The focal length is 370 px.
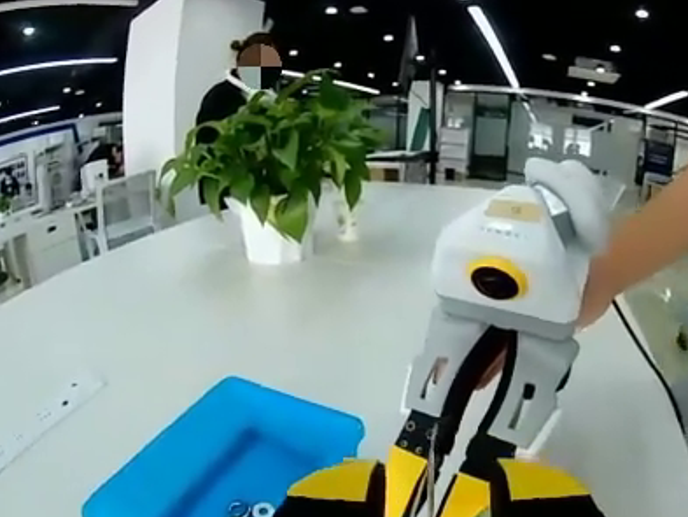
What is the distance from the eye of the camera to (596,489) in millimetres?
175

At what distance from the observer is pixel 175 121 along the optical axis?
2.758 m

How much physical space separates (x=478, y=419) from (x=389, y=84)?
5400mm

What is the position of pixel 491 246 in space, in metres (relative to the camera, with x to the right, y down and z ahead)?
(0.061, -0.006, 0.146)

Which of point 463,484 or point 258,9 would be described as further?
point 258,9

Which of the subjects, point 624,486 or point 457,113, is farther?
point 457,113

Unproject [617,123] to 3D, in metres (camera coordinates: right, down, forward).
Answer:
(3.961, -2.228, 4.230)

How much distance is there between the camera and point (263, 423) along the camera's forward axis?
26.5 cm

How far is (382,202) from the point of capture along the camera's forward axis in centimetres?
128.6

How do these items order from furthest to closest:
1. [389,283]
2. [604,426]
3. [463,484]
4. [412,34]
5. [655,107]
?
[655,107]
[412,34]
[389,283]
[604,426]
[463,484]

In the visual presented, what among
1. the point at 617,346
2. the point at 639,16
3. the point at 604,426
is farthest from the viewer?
the point at 639,16

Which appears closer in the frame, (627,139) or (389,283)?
(389,283)

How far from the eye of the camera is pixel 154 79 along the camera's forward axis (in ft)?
9.051

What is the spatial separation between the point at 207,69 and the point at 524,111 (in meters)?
4.361

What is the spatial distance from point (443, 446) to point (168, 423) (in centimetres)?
25.1

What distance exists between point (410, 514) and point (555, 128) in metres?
5.887

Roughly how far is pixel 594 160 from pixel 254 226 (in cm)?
568.2

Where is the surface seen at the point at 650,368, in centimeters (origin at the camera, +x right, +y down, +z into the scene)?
(33.1, 11.8, 28.9)

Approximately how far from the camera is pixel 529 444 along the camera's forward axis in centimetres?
13.8

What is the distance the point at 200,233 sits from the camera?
38.19 inches

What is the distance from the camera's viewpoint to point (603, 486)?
0.578 ft

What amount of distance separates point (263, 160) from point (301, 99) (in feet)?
0.476

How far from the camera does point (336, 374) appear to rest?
352mm
